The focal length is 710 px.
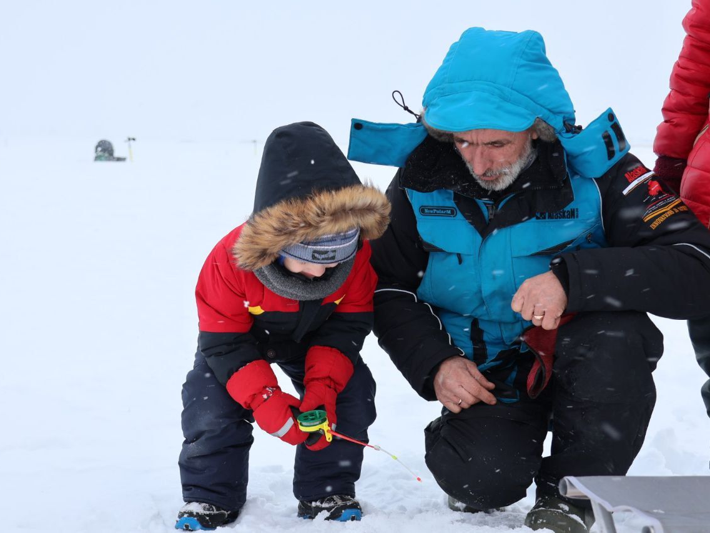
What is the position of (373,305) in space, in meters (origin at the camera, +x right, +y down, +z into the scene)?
(0.06, 0.13, 2.36)

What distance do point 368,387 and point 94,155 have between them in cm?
1616

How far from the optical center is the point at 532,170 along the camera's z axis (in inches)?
82.3

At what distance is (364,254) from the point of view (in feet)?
7.59

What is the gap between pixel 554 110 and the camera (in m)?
2.02

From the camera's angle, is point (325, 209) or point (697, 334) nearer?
point (325, 209)

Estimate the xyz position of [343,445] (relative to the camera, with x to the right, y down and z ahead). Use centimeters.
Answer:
(-4, 56, 222)

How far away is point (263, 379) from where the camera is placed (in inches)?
81.0

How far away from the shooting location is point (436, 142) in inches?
88.0

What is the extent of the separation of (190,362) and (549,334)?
2205mm

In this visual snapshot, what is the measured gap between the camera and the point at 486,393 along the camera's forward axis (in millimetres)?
2108

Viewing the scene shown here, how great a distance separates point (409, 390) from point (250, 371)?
4.87ft

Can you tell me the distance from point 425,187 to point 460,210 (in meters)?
0.13

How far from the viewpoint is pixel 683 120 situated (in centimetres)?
229

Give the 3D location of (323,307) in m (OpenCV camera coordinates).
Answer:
(-0.10, 0.13, 2.23)

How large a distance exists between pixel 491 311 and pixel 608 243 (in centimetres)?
41

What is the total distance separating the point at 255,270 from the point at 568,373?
94cm

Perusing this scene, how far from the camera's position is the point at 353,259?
2.18 m

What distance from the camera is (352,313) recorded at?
2.31m
